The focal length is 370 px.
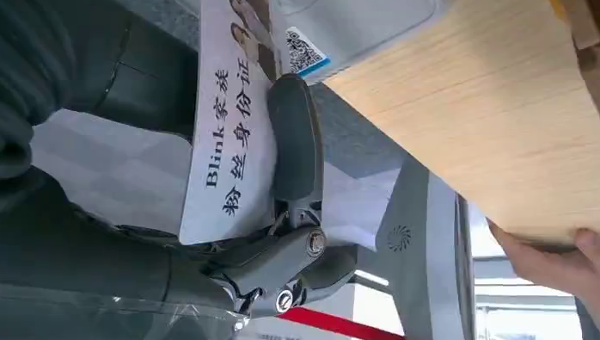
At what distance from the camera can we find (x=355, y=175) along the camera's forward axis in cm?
210.0

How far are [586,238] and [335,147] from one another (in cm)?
148.8

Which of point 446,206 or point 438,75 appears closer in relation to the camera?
point 438,75

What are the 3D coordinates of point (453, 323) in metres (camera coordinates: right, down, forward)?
(0.488, 0.489, 1.198)

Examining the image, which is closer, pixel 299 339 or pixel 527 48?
pixel 527 48

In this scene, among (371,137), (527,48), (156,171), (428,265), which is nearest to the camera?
(527,48)

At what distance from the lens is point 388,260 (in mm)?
1282

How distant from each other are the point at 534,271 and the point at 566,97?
0.282 m

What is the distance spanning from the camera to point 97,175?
2.665 m

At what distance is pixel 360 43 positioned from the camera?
0.488ft

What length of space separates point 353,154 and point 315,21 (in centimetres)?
175.9

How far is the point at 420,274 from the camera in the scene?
118.6cm

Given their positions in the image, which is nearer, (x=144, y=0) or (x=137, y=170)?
(x=144, y=0)

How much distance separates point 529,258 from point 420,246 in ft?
2.732

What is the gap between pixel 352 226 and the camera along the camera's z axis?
2.960 m

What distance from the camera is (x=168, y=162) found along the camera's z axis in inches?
91.53

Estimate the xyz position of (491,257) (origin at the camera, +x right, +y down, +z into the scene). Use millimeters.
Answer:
(1711, 787, 3371)

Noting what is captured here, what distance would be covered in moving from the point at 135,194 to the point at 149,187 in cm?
25.1

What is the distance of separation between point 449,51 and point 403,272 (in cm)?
114.6

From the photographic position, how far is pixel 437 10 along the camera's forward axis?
0.132 m

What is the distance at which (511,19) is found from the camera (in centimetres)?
16.4

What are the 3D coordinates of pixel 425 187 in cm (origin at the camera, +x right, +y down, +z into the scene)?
(42.8, 5.9, 128.9)

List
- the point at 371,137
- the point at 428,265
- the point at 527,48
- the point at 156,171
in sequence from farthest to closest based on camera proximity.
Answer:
the point at 156,171 → the point at 371,137 → the point at 428,265 → the point at 527,48
